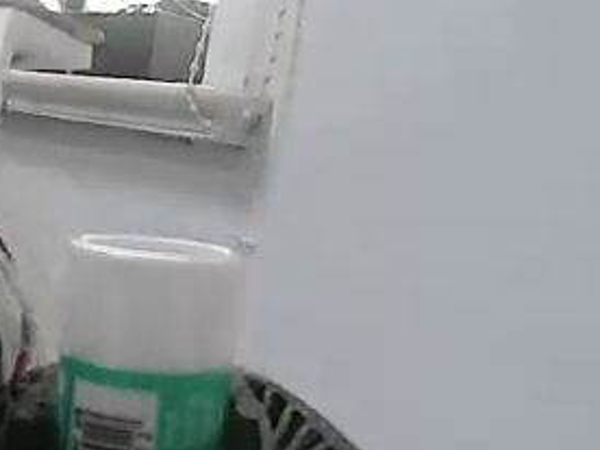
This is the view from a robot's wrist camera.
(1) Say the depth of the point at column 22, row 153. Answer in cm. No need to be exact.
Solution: 75
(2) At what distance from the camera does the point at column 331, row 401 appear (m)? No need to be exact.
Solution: 0.53
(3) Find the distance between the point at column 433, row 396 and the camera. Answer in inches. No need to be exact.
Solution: 19
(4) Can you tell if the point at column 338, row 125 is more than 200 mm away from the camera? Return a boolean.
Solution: True
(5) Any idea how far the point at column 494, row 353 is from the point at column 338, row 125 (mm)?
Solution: 158
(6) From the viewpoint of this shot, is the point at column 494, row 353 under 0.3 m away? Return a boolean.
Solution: False
